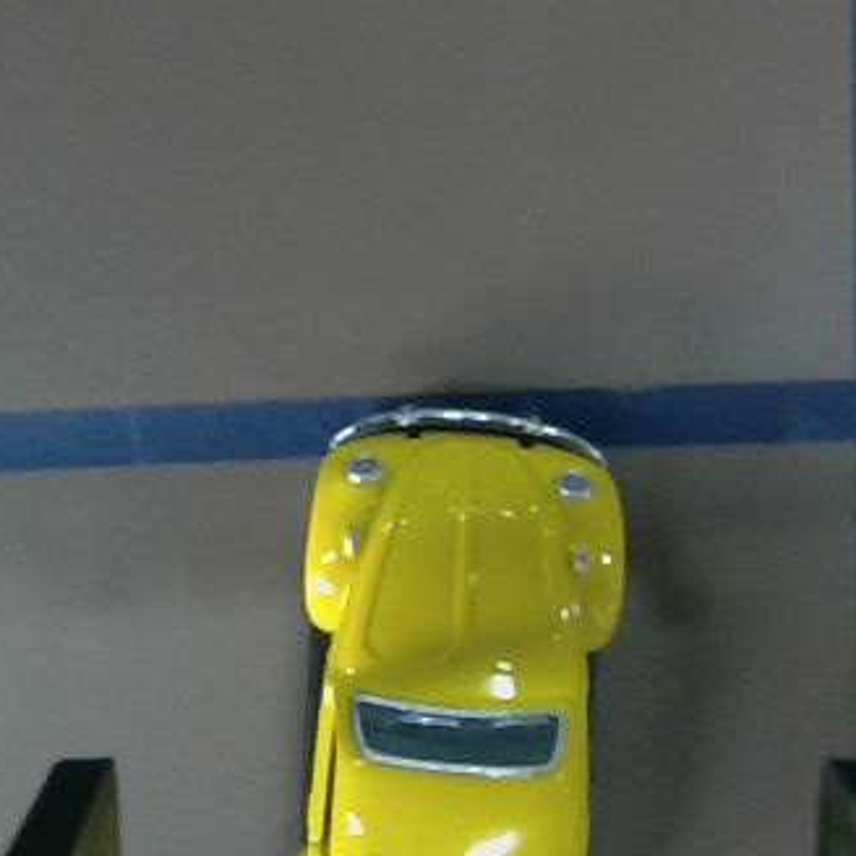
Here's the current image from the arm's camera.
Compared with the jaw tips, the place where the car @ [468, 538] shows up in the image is higher.
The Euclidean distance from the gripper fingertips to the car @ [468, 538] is 3.3 cm.
